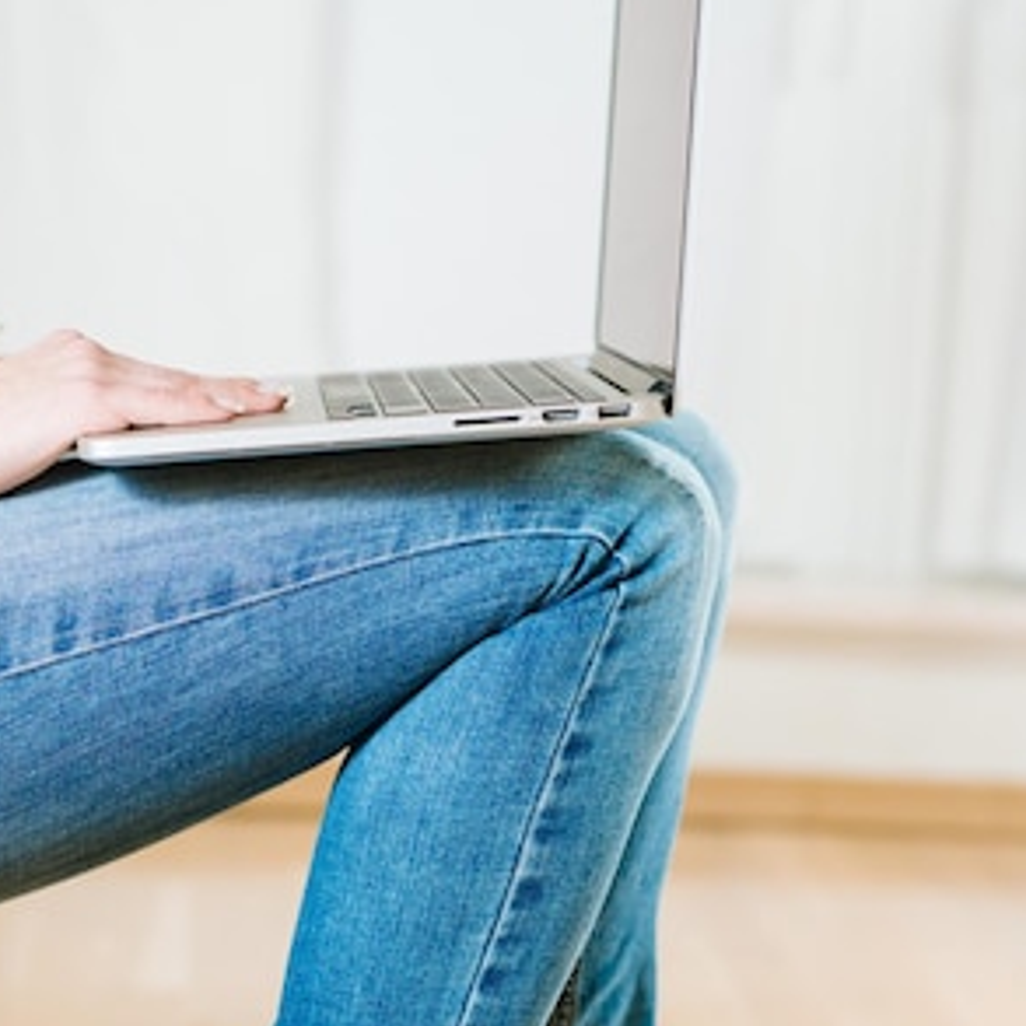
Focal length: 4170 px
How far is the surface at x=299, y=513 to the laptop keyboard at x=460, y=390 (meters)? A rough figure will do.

About 0.1 meters

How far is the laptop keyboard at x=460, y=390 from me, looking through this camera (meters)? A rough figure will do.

About 1.5 meters

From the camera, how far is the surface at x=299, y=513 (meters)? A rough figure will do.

About 1.4 meters

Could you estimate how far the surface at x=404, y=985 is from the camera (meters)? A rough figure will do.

About 1.5 meters

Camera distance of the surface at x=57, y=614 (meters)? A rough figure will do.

About 1.4 meters

